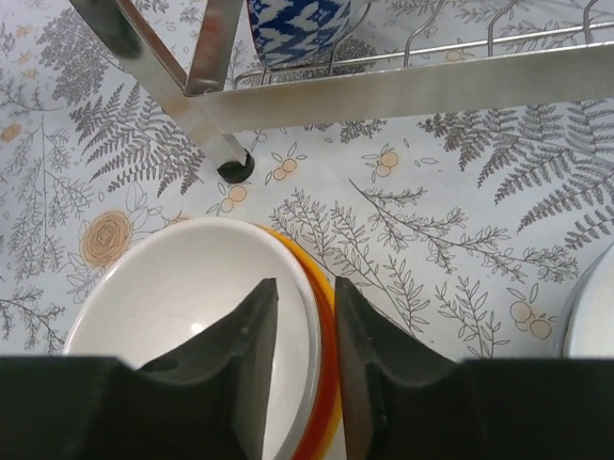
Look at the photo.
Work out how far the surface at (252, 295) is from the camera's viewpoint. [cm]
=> 12.3 cm
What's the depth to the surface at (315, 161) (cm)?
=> 25.4 cm
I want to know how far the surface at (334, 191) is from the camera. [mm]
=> 242 mm
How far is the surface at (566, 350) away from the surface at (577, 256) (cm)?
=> 10.0 cm
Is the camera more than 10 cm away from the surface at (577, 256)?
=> Yes
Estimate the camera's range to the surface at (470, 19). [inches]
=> 10.3 in
